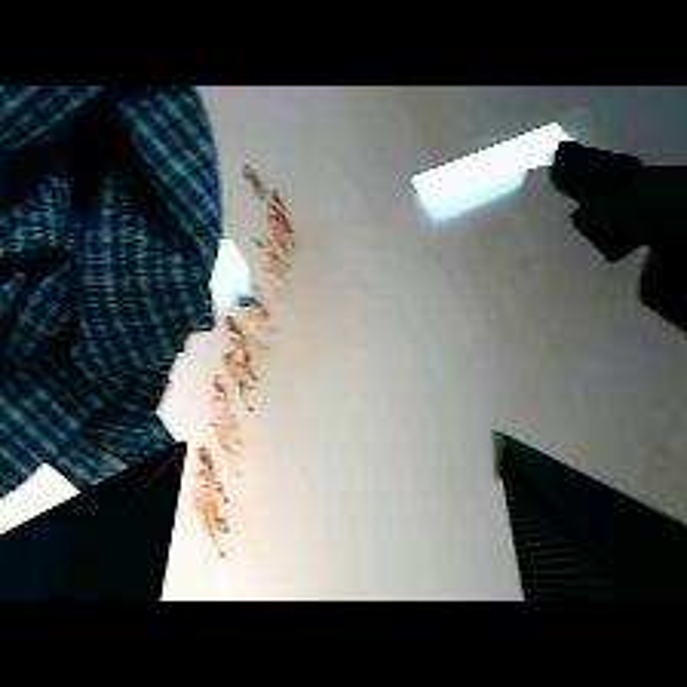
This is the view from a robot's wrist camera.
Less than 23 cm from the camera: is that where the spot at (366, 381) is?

no

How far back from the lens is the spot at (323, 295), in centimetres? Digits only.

57.9

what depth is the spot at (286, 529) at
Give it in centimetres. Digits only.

50.3

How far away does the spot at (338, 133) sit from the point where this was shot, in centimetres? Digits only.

63.8

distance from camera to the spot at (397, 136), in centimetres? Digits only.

66.5

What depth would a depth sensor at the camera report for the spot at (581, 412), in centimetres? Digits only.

64.1

